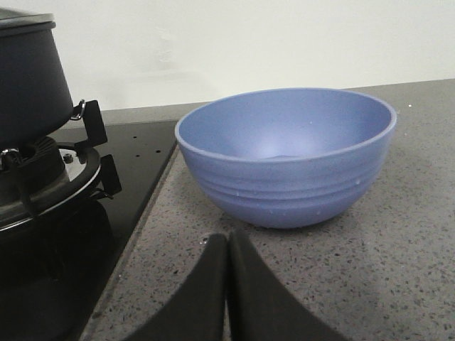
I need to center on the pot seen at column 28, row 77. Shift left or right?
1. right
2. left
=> 2.
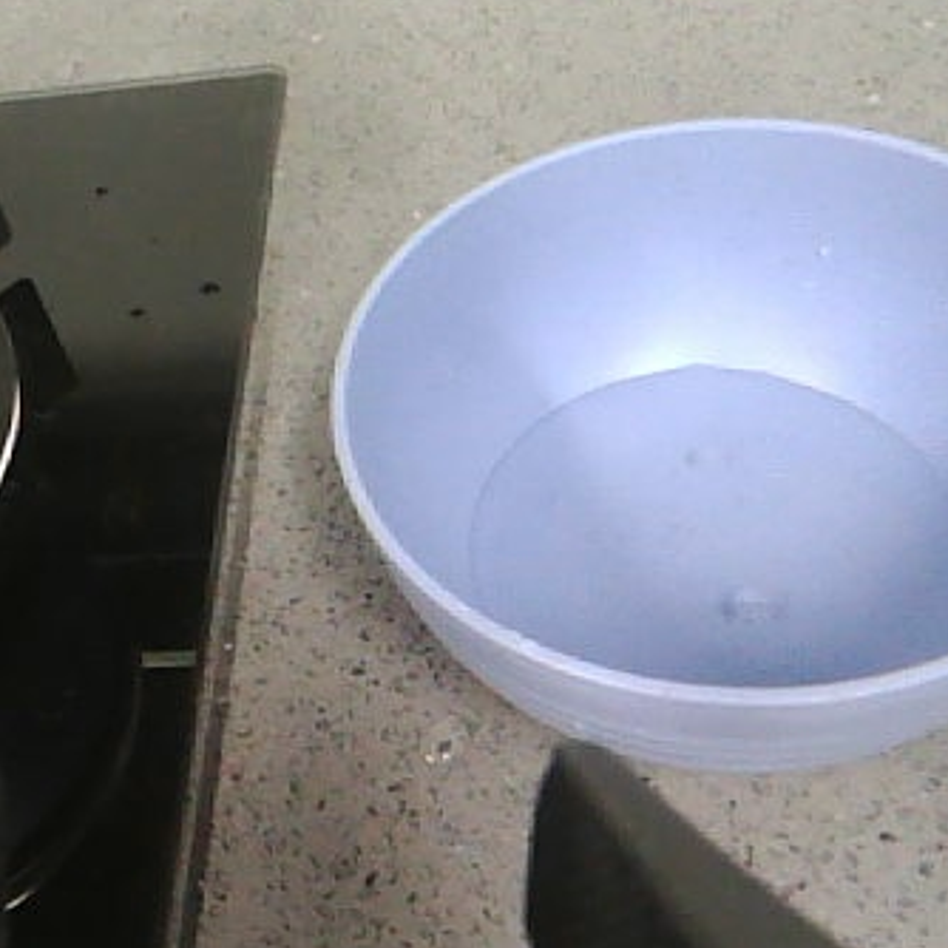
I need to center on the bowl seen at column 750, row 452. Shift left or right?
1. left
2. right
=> 2.
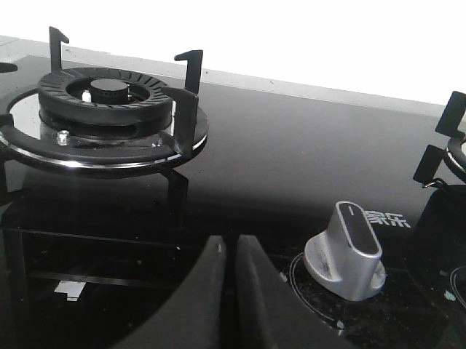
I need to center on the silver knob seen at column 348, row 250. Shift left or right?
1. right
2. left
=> 1.
